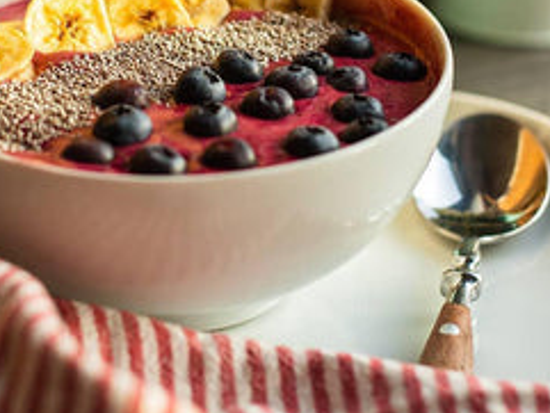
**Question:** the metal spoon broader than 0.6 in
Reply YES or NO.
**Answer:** YES

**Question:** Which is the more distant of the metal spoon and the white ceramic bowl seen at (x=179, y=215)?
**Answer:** metal spoon

